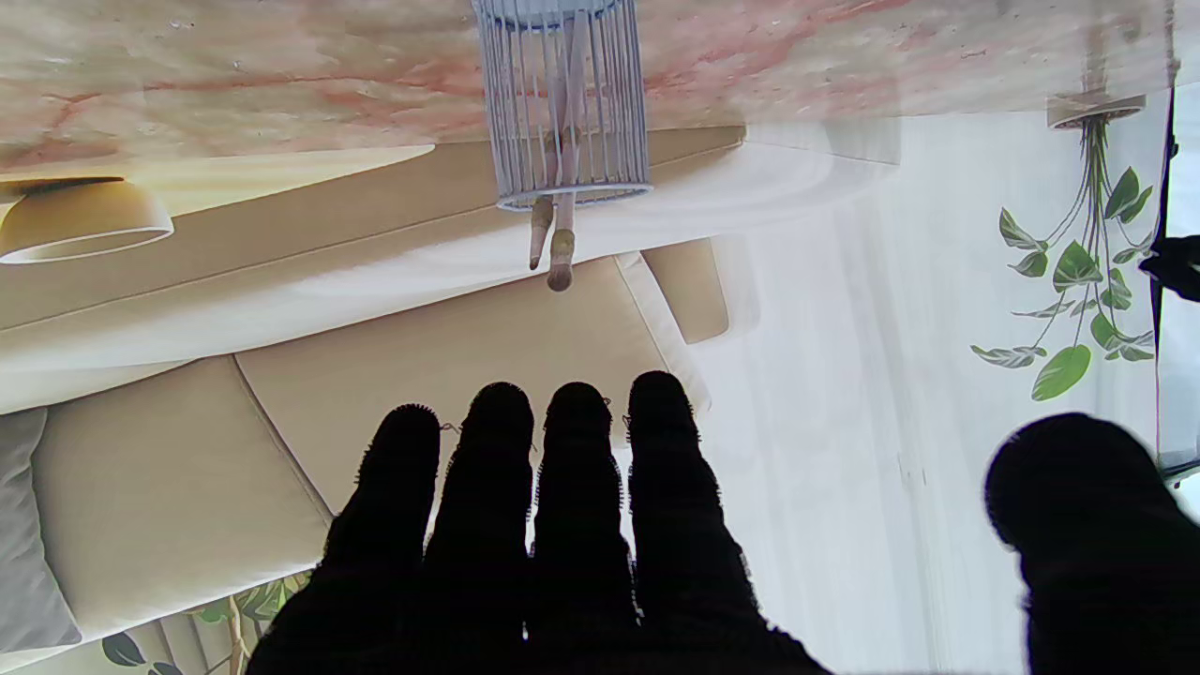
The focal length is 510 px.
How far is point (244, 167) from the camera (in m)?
0.474
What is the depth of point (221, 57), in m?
0.279
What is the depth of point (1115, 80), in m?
0.644
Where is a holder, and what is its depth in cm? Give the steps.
Position in the image: (563, 102)
Edge pixels: (486, 107), (643, 91)
Size in pixels = √((643 − 486)² + (107 − 91)²) = 158 px
Real size ≈ 8.0 cm
Distance from the camera = focal length × real size / size in pixels = 510 × 8.0 / 158 = 25.8 cm
